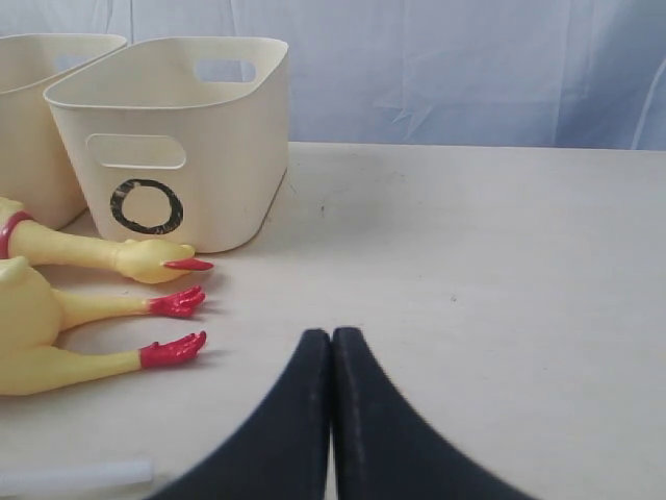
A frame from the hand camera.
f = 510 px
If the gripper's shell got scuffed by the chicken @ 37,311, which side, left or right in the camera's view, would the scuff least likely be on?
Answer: right
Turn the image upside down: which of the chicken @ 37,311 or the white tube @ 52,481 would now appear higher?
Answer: the white tube
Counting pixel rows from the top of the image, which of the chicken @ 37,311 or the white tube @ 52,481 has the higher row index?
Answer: the white tube
